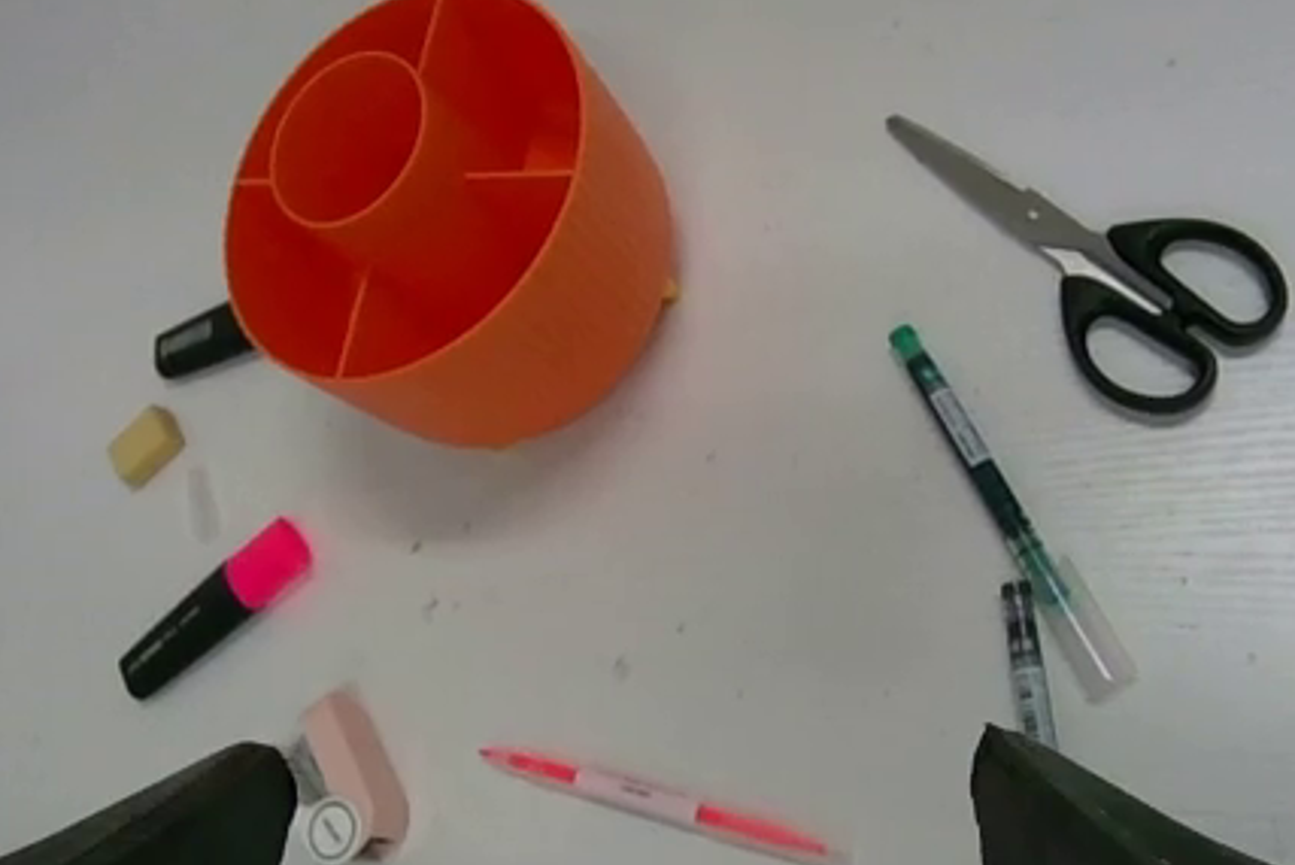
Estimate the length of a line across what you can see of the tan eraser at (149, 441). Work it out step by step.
Real size ≈ 3.7 cm
Edge pixels: (115, 473), (173, 420)
Size in pixels = √((173 − 115)² + (473 − 420)²) = 79 px
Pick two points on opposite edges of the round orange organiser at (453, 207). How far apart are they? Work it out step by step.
Real size ≈ 14.1 cm
Edge pixels: (361, 405), (559, 29)
Size in pixels = √((559 − 361)² + (405 − 29)²) = 425 px
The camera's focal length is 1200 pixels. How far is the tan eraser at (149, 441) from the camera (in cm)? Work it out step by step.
Depth = focal length × real size ÷ size in pixels = 1200 × 3.7 ÷ 79 = 56.2 cm
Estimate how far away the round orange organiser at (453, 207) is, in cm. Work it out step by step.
Depth = focal length × real size ÷ size in pixels = 1200 × 14.1 ÷ 425 = 39.8 cm
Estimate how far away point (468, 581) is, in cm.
47.0
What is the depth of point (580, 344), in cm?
40.4
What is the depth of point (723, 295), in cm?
45.1
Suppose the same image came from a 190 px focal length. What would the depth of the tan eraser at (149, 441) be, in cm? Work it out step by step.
Depth = focal length × real size ÷ size in pixels = 190 × 3.7 ÷ 79 = 8.9 cm
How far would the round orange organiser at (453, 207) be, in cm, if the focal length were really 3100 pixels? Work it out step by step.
Depth = focal length × real size ÷ size in pixels = 3100 × 14.1 ÷ 425 = 102.8 cm
